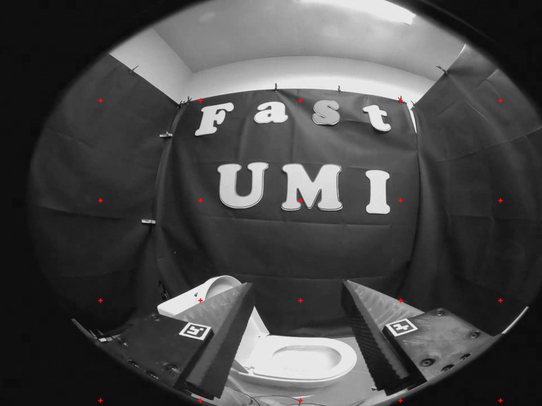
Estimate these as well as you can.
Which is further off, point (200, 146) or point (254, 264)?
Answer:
Measured from the camera, the farther of point (200, 146) and point (254, 264) is point (200, 146).
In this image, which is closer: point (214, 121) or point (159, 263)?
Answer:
Point (214, 121) and point (159, 263) differ in depth, and the closer of them is point (159, 263).
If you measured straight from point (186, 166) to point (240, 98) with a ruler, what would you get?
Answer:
Point (240, 98) lies at a distance from point (186, 166) of about 2.9 feet.
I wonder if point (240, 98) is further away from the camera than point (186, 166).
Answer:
Yep
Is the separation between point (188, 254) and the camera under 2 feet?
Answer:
Nope
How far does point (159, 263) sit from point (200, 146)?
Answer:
Measured point to point, point (200, 146) and point (159, 263) are 3.5 feet apart.
